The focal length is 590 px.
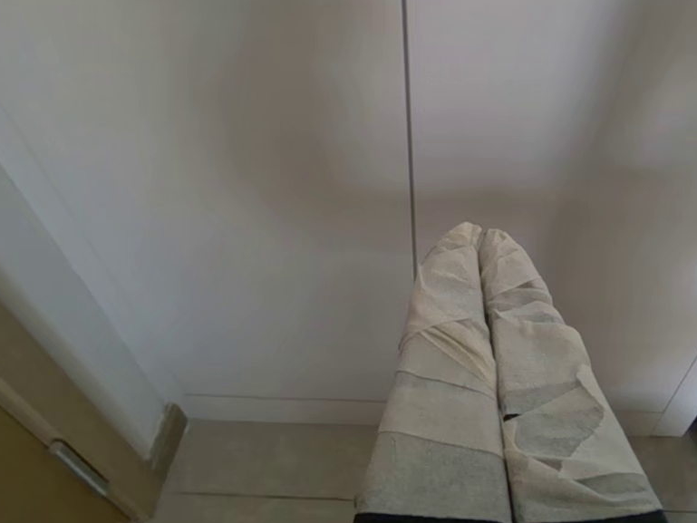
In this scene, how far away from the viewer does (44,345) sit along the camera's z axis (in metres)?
0.827

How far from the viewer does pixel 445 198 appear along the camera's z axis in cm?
72.8

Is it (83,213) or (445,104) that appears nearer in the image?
(445,104)

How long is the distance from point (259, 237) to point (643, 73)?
50.4 centimetres

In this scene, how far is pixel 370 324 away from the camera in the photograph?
3.085ft

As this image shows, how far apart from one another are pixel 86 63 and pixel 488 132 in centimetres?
41.9

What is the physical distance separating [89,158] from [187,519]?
2.364 ft

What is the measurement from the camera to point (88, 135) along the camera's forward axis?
2.336 ft

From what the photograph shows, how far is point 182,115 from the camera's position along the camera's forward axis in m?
0.680

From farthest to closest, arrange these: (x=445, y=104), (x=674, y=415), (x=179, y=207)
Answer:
(x=674, y=415) → (x=179, y=207) → (x=445, y=104)

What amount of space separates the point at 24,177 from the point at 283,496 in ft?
2.325

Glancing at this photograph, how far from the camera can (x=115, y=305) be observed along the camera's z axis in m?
0.961

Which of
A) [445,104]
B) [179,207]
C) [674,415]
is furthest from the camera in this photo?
[674,415]

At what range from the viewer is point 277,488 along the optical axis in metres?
1.150

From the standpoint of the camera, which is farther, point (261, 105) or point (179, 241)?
point (179, 241)

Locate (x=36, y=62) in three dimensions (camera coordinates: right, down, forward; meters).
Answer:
(-0.310, -0.200, 0.647)

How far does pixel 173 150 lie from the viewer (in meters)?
0.718

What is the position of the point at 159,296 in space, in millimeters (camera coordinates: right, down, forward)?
(-281, 53, 937)

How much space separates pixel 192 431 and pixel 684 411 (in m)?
0.970

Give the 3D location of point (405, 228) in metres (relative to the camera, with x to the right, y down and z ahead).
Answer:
(0.076, -0.044, 0.774)

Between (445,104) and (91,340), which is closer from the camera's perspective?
(445,104)

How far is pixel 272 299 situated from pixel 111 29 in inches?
16.99

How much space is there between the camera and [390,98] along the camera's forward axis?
0.632 metres
